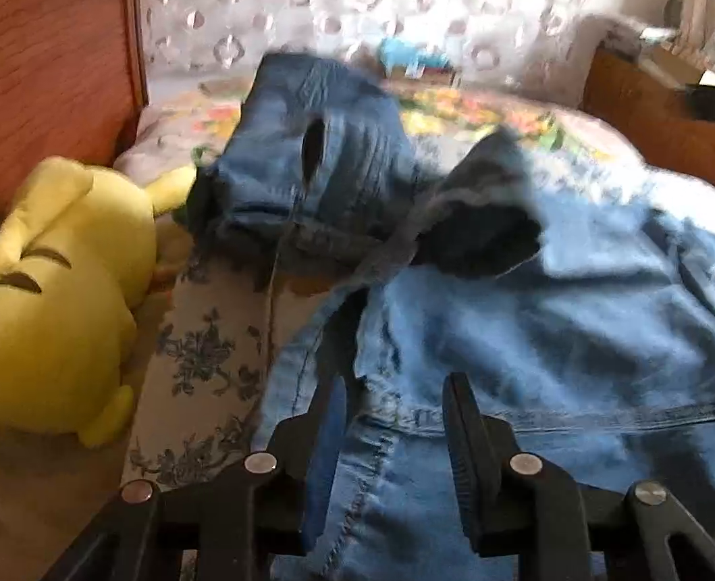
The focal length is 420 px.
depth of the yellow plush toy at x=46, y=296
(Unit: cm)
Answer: Roughly 32.3 cm.
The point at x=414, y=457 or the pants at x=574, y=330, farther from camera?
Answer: The pants at x=574, y=330 is further away.
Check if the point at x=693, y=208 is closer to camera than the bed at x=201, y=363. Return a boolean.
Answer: False
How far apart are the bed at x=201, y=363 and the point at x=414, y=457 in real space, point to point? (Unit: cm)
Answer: Roughly 13.1 cm.
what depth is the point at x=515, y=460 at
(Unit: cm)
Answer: 7.4 cm, roughly.
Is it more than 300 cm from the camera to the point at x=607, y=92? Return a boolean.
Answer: False
